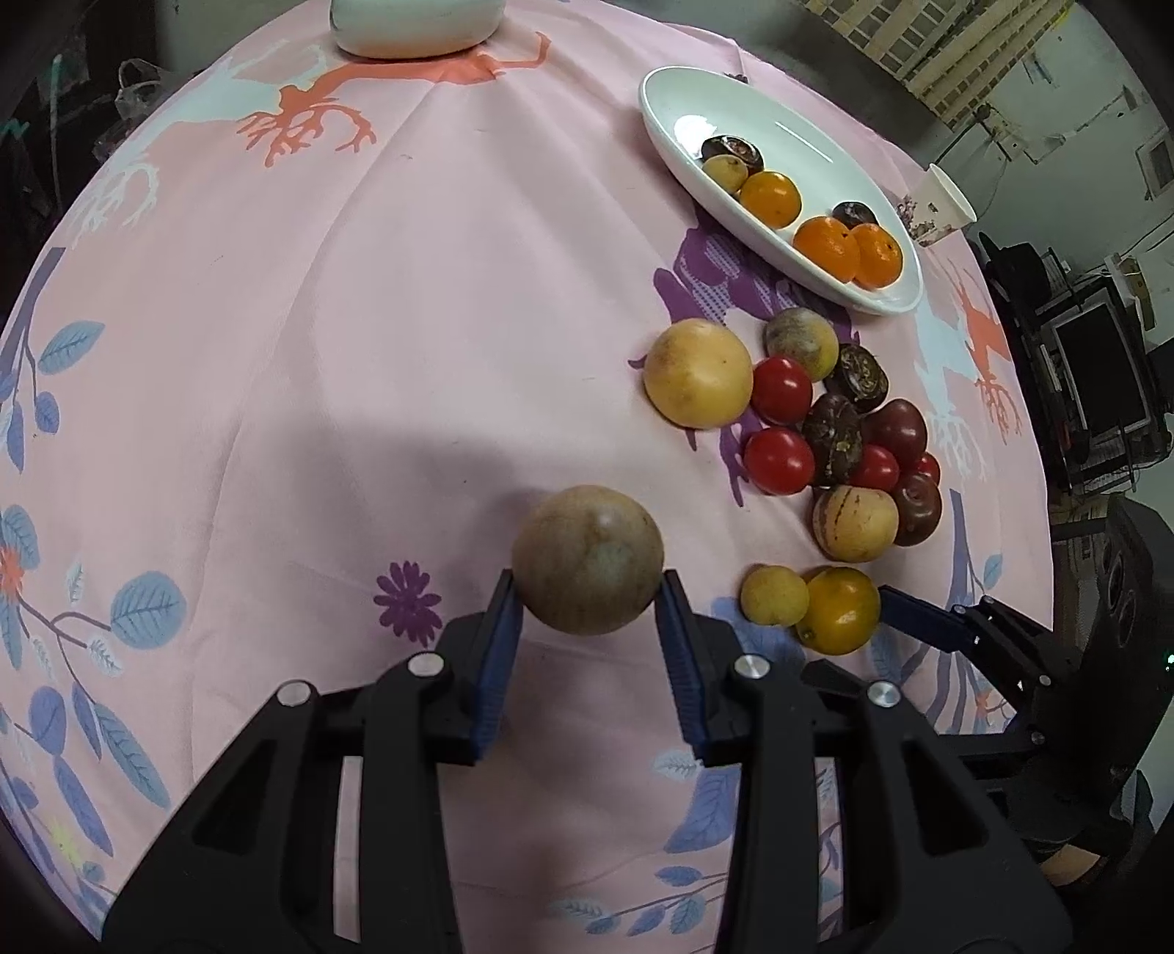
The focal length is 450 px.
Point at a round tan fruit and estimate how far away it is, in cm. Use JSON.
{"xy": [698, 372], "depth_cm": 16.3}
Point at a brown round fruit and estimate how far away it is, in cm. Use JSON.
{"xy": [588, 551], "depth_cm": 10.5}
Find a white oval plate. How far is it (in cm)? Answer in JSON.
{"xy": [687, 104], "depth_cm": 25.7}
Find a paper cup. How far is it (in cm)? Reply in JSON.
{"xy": [923, 220], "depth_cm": 30.1}
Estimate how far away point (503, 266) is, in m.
0.179
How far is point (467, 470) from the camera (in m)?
0.154
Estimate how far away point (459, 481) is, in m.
0.152
